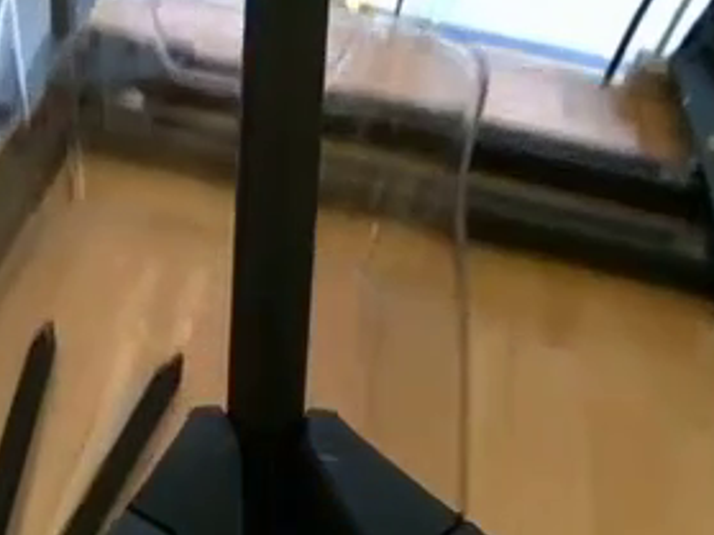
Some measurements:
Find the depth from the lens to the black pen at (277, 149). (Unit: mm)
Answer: 101 mm
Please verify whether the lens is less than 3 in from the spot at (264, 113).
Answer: no
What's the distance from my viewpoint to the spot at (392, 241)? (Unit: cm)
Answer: 40 cm
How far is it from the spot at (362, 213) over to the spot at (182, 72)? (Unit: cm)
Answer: 11 cm
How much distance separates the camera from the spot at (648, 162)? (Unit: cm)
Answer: 46 cm
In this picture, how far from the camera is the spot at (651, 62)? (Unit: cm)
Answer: 53 cm
